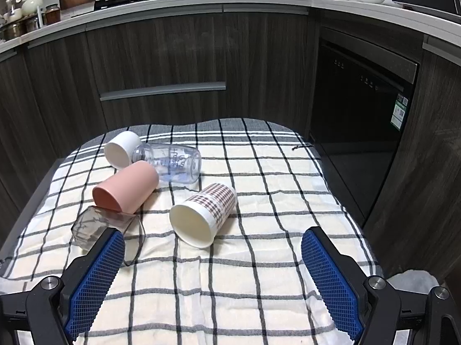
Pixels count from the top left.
Input: I want the one farther from the camera, the checked cloth seen at <250, 308> or the plaid paper cup seen at <203, 213>. Tell me briefly.
Output: The plaid paper cup is more distant.
Input: What's the actual width across the plaid paper cup seen at <203, 213> in millimeters? Tell me briefly.
Output: My estimate is 63 mm.
Input: Identify the one closer to the camera: the pink cup seen at <125, 186> or the white cup seen at <122, 148>. Tell me briefly.
Output: The pink cup.
Input: Tell me how long the plaid paper cup seen at <203, 213> is, end to end. Measure in millimeters. Tell me briefly.
Output: It measures roughly 105 mm.
